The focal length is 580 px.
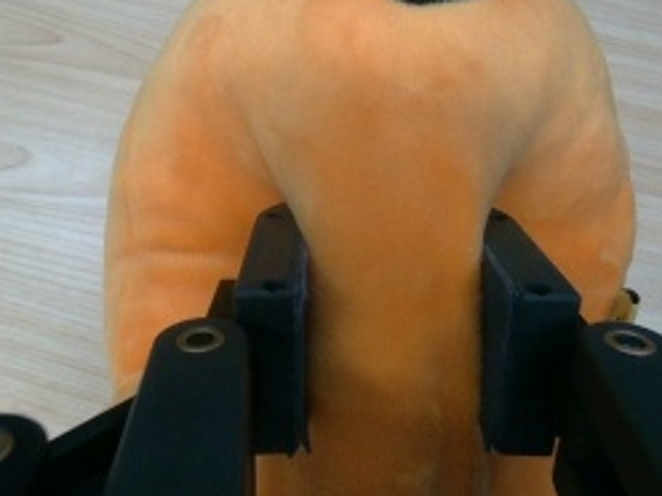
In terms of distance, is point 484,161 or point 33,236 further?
point 33,236

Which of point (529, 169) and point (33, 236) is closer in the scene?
point (529, 169)

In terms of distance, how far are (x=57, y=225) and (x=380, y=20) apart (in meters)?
0.185

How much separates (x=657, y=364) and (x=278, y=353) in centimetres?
4.5

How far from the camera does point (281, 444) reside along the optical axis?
80 millimetres

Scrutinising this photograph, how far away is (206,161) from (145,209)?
14mm

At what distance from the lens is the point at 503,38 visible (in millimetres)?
89

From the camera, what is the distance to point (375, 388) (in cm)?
8.8

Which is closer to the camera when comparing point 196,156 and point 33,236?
point 196,156

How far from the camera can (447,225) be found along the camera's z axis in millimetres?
86

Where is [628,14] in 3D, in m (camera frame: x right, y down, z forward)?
(0.149, -0.118, 0.288)

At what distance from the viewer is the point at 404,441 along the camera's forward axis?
0.089m

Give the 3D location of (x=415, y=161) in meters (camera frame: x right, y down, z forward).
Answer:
(0.012, -0.013, 0.084)

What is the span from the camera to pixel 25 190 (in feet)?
0.759

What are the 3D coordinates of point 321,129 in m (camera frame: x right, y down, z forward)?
(-0.001, -0.017, 0.084)

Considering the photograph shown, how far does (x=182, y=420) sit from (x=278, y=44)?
5.4cm

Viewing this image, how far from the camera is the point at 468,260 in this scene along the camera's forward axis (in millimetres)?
88

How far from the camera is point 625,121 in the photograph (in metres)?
0.260

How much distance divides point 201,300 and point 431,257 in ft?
0.132

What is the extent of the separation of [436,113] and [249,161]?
3.1cm

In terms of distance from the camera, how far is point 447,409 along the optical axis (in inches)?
3.52
